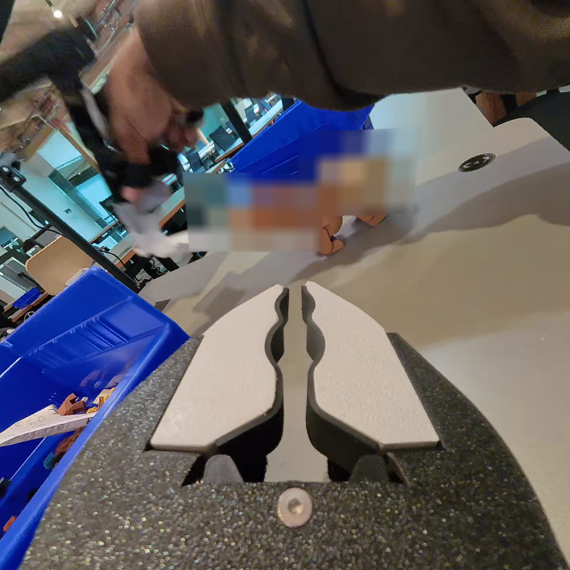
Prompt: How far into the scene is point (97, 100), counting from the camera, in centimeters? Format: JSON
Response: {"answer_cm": 28.7}

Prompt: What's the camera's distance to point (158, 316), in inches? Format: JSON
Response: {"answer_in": 7.3}

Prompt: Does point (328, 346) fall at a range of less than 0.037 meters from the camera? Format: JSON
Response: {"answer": false}

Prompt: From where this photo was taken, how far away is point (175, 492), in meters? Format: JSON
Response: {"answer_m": 0.050}

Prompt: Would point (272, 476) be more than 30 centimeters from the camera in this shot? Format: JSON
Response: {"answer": false}

